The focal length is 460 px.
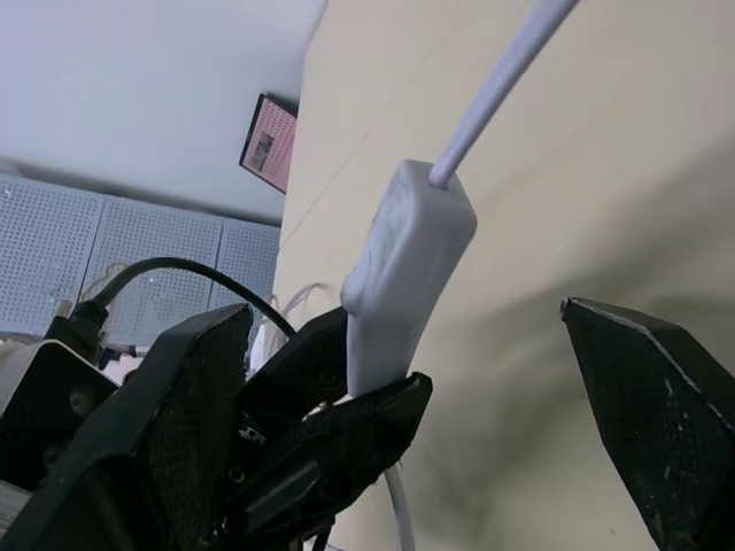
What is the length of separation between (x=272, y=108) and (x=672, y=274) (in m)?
0.917

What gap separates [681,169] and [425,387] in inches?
3.76

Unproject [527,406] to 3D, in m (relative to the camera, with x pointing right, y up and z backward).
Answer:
(0.059, -0.047, -0.160)

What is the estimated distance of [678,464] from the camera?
65 millimetres

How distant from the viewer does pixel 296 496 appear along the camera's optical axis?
11.1 cm

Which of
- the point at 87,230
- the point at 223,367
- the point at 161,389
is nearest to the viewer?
the point at 161,389

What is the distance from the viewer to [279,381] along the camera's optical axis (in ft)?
0.470

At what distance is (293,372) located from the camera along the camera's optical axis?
0.464 feet

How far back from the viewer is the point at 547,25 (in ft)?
0.212

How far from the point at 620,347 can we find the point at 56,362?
0.142 metres

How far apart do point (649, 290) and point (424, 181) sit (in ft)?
0.281

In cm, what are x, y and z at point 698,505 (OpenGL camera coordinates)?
(4.6, -3.1, -6.1)

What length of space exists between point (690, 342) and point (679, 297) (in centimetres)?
5.7

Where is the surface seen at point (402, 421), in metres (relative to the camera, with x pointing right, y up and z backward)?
(0.010, -0.034, -0.105)

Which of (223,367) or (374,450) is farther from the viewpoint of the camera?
(374,450)

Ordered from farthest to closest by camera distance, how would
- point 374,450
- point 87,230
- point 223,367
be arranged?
point 87,230, point 374,450, point 223,367

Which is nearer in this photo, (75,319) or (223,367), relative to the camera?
(223,367)

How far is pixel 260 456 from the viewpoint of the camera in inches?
4.96

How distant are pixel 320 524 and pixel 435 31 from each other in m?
0.309

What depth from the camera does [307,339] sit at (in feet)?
0.449

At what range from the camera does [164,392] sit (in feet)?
0.203

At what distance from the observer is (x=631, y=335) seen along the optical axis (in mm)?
76

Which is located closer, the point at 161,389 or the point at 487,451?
the point at 161,389
